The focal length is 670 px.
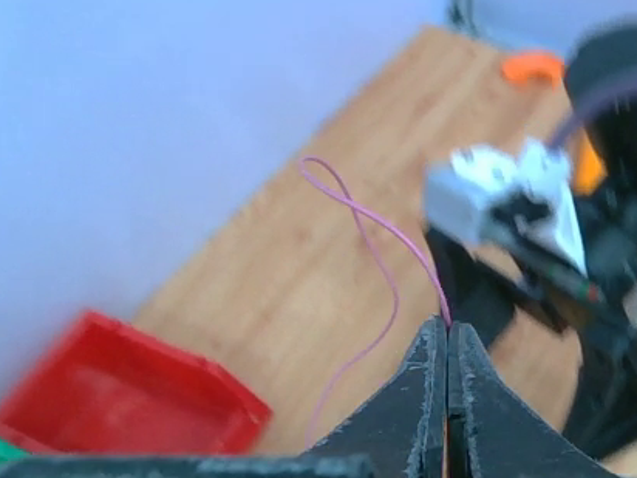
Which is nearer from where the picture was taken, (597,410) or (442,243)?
(597,410)

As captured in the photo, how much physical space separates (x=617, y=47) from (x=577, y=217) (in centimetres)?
8.9

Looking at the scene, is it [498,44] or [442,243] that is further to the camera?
[498,44]

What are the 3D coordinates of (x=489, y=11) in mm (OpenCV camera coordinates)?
(252, -338, 969)

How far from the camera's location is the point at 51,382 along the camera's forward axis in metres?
0.61

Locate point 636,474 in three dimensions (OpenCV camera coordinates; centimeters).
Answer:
(27.1, 20.3, 53.0)

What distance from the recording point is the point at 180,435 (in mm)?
625

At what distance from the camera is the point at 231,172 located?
0.75m

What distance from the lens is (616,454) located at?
327 millimetres

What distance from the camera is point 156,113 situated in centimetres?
63.3

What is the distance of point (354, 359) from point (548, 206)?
38.2 cm

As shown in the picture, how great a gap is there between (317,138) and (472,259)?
489 millimetres

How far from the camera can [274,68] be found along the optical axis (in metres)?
0.73

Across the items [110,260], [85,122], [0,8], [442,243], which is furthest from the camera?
[110,260]

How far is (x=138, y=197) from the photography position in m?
0.66

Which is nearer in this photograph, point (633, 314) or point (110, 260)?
point (633, 314)

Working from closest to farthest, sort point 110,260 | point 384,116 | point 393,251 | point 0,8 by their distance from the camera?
point 0,8, point 110,260, point 393,251, point 384,116

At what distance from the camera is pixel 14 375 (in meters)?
0.63

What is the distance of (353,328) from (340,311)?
24mm

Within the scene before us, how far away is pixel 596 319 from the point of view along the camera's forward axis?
287 millimetres

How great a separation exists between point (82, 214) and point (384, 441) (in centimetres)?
57.3

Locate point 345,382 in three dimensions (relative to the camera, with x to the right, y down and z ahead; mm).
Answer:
(27, 135, 631)

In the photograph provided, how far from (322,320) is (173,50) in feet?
0.93
